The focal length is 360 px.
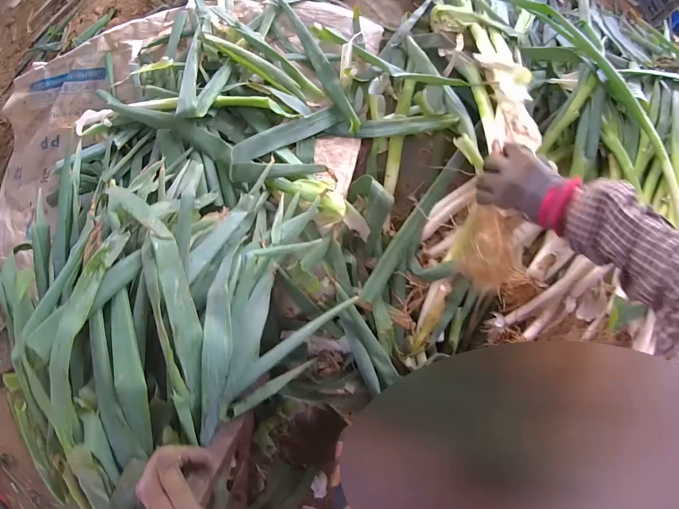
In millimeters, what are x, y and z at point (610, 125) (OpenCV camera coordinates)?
(510, -246, 507)

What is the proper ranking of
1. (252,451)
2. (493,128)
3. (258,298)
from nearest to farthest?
1. (258,298)
2. (493,128)
3. (252,451)

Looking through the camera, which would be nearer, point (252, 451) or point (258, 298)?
point (258, 298)

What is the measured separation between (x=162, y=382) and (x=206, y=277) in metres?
0.158

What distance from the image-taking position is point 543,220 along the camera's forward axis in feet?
1.268

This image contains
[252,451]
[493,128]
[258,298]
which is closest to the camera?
[258,298]

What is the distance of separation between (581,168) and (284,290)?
1.866ft

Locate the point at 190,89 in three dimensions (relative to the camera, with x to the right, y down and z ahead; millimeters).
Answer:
(-271, -290, 554)

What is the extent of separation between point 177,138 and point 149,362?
0.408 meters

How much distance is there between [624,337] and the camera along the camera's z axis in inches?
17.71

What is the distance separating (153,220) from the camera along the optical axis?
1.229 feet

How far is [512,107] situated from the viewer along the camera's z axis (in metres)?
0.472

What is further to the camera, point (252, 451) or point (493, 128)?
point (252, 451)

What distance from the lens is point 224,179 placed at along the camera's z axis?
2.017 ft

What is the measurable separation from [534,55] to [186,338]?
0.808 metres

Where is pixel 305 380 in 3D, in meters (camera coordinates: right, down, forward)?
(-0.069, 0.247, 0.676)

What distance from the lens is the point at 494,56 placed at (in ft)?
1.830

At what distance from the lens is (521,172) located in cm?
39.8

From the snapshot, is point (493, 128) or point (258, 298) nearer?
point (258, 298)

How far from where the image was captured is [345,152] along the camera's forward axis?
665mm

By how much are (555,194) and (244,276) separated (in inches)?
15.28

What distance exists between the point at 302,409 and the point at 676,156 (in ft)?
2.898

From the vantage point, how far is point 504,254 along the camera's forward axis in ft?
1.365
